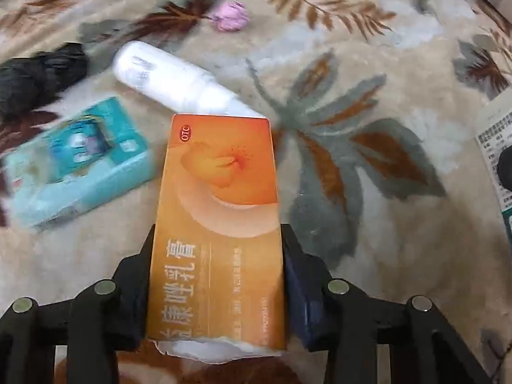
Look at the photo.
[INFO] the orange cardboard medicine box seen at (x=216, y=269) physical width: 0.045 m
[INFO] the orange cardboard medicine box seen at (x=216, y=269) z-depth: 0.092 m
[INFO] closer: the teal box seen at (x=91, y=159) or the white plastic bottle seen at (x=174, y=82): the teal box
